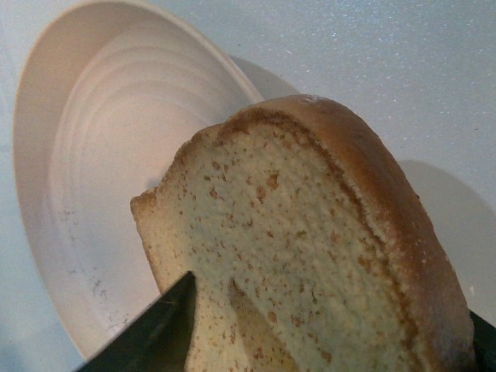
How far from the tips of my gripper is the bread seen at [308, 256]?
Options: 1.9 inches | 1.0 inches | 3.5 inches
1.0 inches
